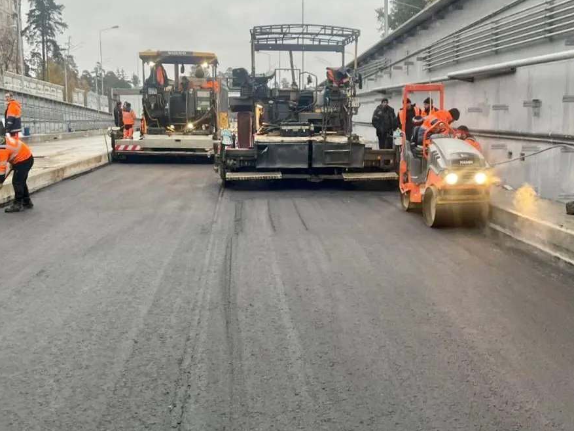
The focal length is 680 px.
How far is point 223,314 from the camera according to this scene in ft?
17.3

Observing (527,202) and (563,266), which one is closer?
(563,266)

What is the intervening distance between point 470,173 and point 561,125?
6.70 feet

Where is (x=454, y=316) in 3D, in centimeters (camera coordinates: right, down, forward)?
(131, 79, 532)

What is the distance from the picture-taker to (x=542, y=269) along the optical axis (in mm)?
6928

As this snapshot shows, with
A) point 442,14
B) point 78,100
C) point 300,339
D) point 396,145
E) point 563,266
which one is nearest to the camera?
point 300,339

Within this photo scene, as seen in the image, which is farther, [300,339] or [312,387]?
[300,339]

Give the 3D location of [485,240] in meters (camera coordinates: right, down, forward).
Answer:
(2.49, 0.32, 8.52)

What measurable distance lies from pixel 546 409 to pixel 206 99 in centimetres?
1912

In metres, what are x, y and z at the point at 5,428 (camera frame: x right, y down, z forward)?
(-1.42, 1.07, 3.40)

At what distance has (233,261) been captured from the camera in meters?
7.15

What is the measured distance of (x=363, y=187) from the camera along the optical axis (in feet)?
47.0

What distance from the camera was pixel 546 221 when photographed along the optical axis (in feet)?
26.6

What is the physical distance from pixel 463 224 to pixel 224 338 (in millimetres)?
5600

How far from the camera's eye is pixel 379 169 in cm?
1419

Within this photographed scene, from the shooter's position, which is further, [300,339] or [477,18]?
[477,18]

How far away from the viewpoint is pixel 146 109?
21.6m

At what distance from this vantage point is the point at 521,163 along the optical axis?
11495 mm

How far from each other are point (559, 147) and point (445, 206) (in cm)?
228

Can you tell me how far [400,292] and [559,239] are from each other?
253 centimetres

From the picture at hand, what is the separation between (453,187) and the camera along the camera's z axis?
8911 mm

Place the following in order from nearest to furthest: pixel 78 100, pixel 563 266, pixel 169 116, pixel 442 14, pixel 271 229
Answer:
pixel 563 266, pixel 271 229, pixel 442 14, pixel 169 116, pixel 78 100

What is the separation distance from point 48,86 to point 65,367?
157ft
